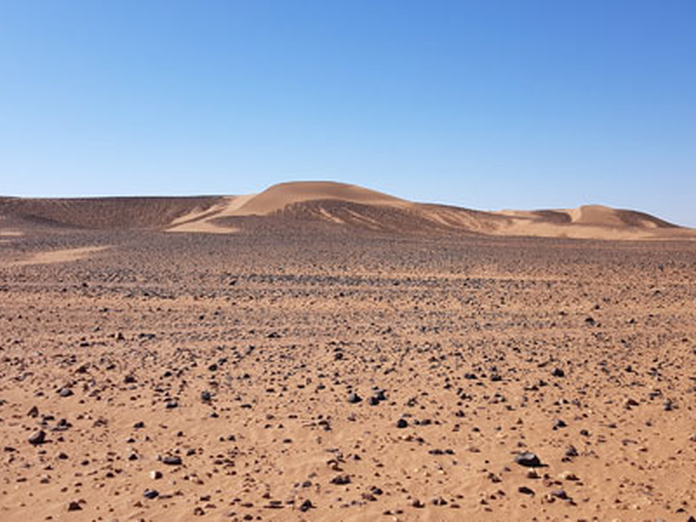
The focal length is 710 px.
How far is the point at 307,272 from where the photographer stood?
2030cm

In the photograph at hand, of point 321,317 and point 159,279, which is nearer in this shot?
point 321,317

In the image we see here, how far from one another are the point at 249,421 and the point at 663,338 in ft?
21.6

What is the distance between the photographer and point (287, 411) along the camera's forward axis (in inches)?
269

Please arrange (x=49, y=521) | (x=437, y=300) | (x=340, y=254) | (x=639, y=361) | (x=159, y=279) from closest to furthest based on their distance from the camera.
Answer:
(x=49, y=521) → (x=639, y=361) → (x=437, y=300) → (x=159, y=279) → (x=340, y=254)

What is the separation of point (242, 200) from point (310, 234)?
3912 centimetres

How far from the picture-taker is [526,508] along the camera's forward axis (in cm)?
472

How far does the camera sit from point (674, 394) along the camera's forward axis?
7.20 metres

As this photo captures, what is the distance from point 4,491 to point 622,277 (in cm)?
1759

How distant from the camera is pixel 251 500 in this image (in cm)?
491

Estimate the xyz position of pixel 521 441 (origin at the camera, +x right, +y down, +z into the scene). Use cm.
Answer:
(147, 153, 593)

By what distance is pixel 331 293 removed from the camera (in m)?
15.8

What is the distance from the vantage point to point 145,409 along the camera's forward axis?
22.6ft

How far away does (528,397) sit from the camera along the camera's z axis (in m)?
7.15

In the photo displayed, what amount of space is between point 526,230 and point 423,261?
38297 millimetres

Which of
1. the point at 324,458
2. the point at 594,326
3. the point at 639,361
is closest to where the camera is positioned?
the point at 324,458

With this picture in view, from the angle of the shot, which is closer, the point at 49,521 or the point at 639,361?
the point at 49,521

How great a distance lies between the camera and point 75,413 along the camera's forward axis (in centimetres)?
679

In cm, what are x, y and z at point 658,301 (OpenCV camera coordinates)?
(643, 85, 1435)

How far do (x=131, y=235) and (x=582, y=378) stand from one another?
32075mm

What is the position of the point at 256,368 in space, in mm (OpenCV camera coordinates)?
(-1087, 1279, 8552)

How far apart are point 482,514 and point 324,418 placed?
2.26m

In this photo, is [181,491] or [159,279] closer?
[181,491]
